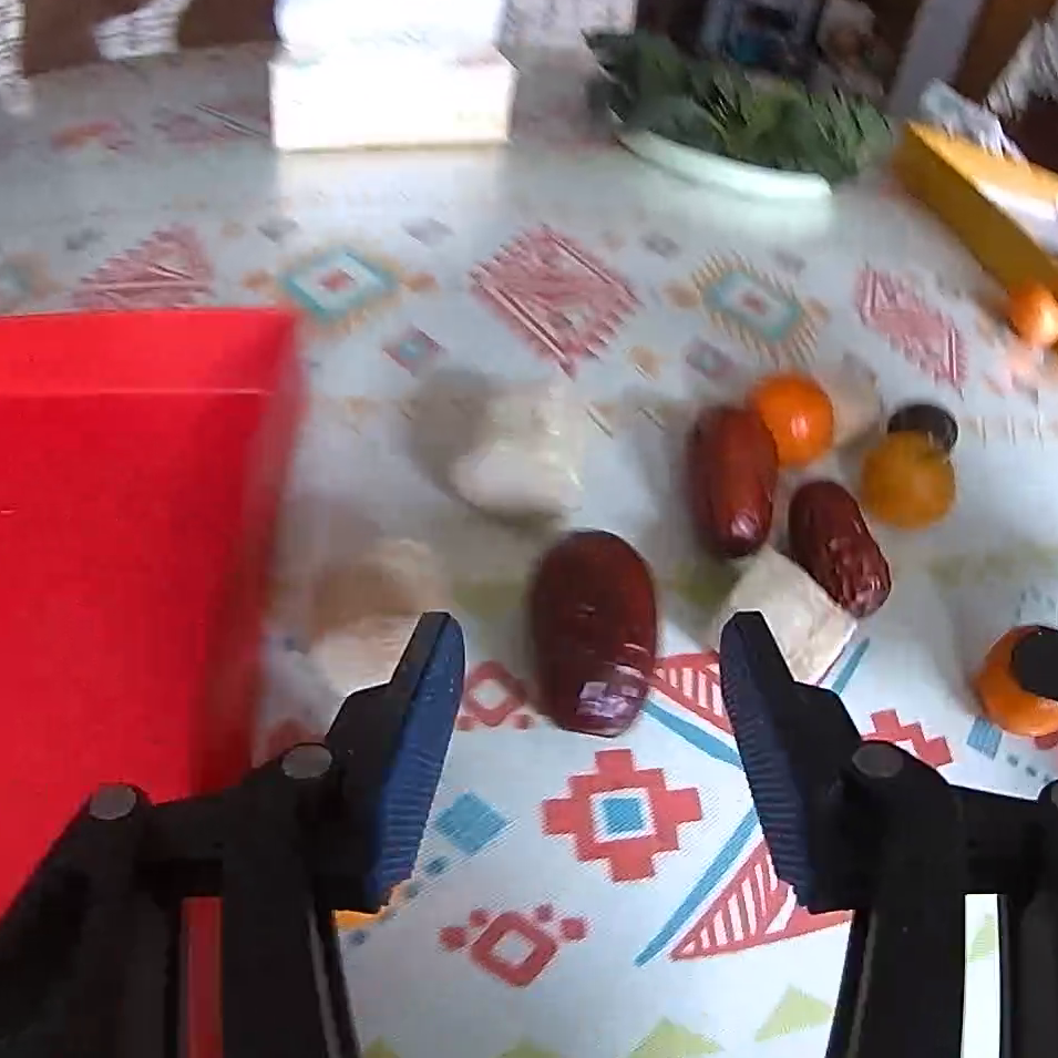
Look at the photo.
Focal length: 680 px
The real-world width of the large red date is close to 3.1 centimetres.
The object referred to as the large red date is roughly 4.9 centimetres long.
